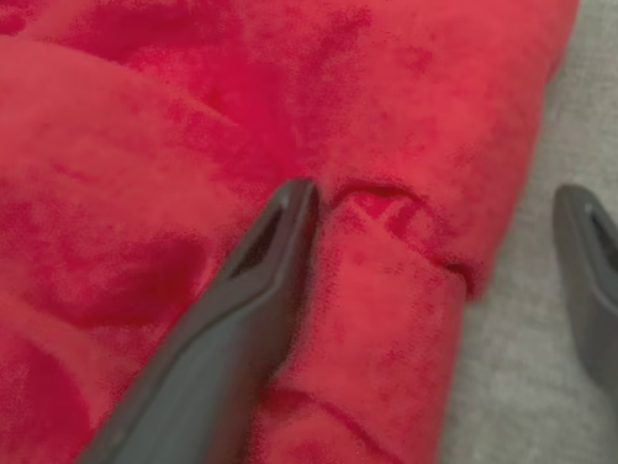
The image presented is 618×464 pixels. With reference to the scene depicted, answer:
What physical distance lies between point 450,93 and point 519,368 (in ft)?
0.139

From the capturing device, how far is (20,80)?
11.1 centimetres

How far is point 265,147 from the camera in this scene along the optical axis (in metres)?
0.110

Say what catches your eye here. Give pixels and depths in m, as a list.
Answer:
- red cloth (147, 100): 0.108 m

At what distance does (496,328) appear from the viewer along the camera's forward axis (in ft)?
0.298

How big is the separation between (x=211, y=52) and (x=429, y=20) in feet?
0.138

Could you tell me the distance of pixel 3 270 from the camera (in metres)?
0.102

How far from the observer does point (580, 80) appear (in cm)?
11.4

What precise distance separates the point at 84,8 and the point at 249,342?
0.237ft

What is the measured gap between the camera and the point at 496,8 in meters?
0.090

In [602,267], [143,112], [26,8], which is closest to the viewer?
[602,267]

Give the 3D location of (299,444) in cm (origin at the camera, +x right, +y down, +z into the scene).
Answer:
(-0.1, 2.6, 8.1)

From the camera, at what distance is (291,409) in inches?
3.29

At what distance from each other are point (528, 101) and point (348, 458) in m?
0.058

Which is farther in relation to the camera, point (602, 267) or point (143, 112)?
point (143, 112)

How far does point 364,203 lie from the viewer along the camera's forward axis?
0.306 ft

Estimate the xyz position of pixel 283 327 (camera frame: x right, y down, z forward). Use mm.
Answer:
(-3, 13, 87)

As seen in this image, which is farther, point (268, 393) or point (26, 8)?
point (26, 8)
